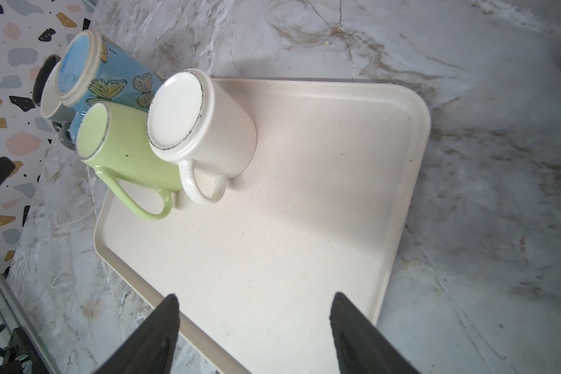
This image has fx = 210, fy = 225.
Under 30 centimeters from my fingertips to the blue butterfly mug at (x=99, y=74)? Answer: Yep.
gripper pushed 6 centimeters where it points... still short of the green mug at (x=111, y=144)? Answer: Yep.
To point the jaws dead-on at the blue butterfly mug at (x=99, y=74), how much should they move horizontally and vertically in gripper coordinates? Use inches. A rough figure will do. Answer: Left by 6 inches; up by 3 inches.
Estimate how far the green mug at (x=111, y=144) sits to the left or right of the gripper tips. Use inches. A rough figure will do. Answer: Left by 5 inches.
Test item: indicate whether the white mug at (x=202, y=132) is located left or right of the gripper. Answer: Left.
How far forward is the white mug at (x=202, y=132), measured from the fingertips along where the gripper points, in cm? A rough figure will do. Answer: 11 centimeters.
